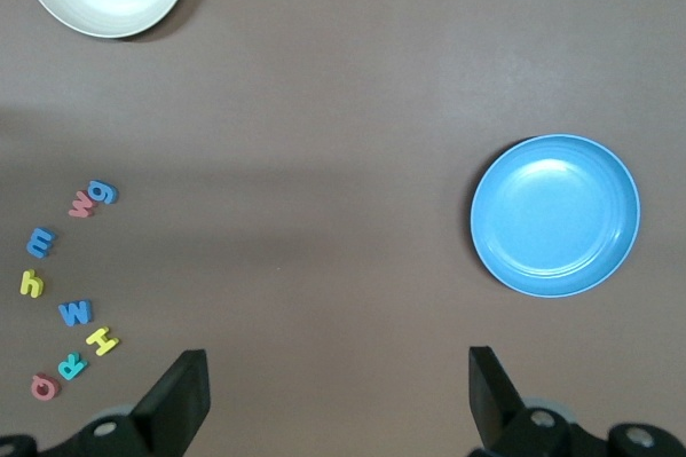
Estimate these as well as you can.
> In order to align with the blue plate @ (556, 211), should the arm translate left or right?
Right
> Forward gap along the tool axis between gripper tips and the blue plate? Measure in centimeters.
37.1 cm
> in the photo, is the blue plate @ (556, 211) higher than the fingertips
Yes
